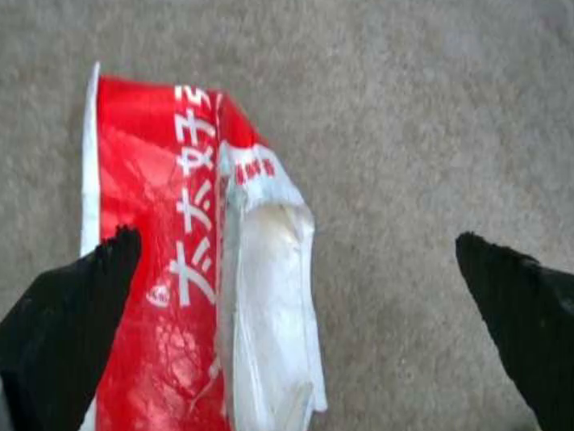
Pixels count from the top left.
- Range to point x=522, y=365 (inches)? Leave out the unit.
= 4.0
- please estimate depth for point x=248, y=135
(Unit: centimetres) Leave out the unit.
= 17.9
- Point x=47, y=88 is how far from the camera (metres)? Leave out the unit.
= 0.182
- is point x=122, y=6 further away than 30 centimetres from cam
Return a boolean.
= false
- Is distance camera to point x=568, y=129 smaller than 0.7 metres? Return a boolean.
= true
